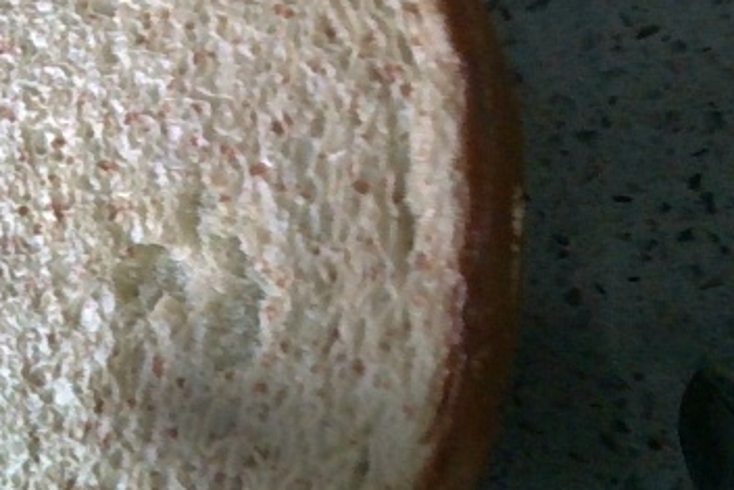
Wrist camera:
The horizontal and vertical correction to target the full slice is 2.7 cm to the left and 0.9 cm up.
The approach-axis offset between the TCP and the full slice is 1.6 cm.
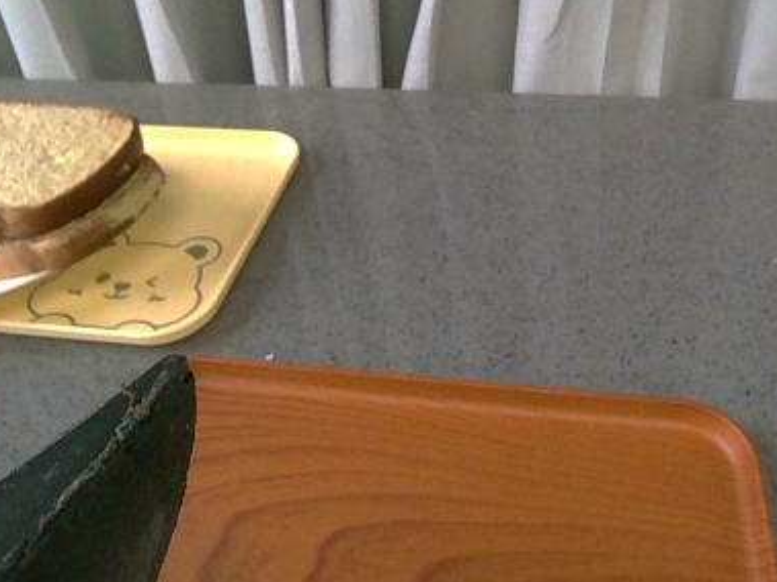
The horizontal and vertical correction to target the brown wooden tray located at column 466, row 537 is 0.8 cm to the left and 23.1 cm down.
The approach-axis offset between the TCP and the brown wooden tray located at column 466, row 537 is 15.3 cm.
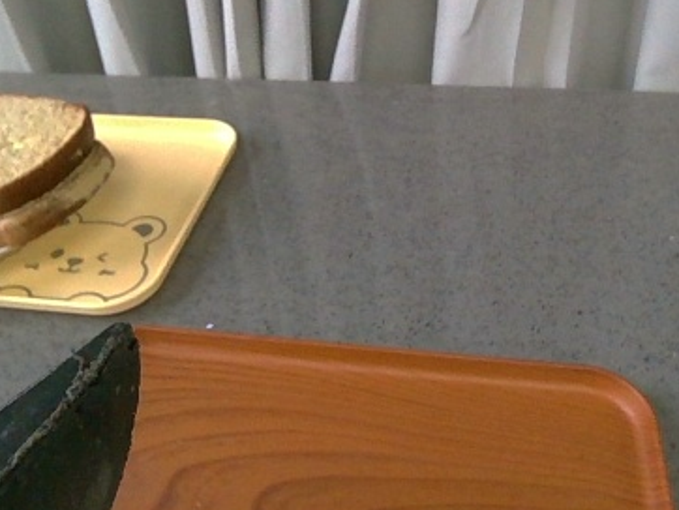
The horizontal and vertical correction to target the brown wooden tray located at column 389, row 488 is 0.7 cm to the left and 23.2 cm down.
The approach-axis offset between the TCP and the brown wooden tray located at column 389, row 488 is 15.5 cm.
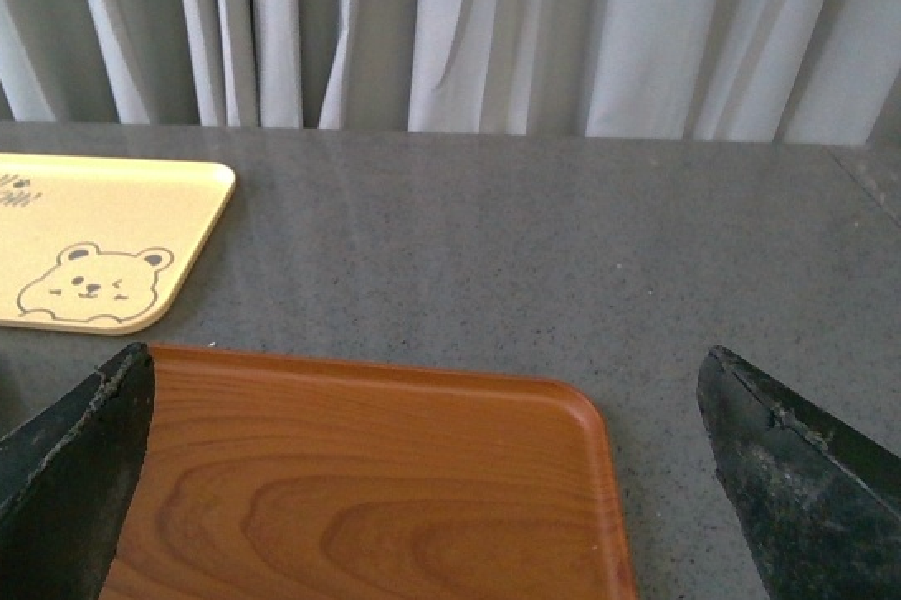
The horizontal and vertical correction to target the wooden tray located at column 356, row 490 is 1.7 cm to the left and 23.1 cm down.
The approach-axis offset between the TCP and the wooden tray located at column 356, row 490 is 15.3 cm.
